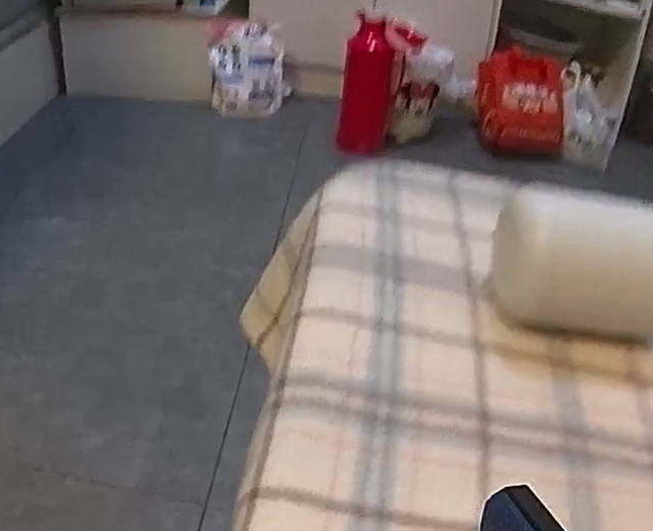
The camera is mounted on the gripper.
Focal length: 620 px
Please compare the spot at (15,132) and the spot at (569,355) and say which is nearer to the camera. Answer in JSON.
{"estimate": "spot at (569,355)"}

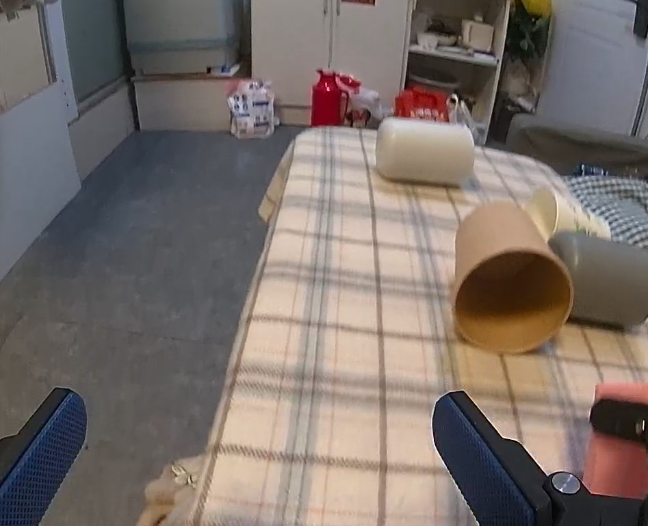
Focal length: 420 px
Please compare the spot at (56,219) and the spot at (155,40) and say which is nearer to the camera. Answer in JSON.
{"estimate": "spot at (56,219)"}

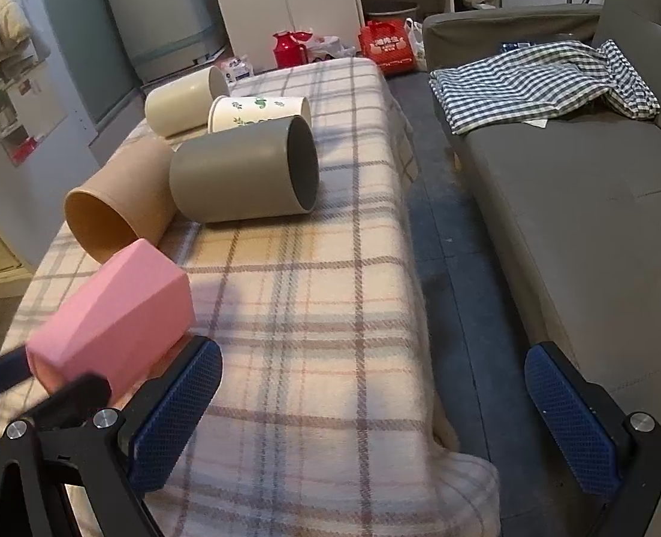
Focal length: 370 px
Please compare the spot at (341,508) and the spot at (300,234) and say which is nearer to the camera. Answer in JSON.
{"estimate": "spot at (341,508)"}

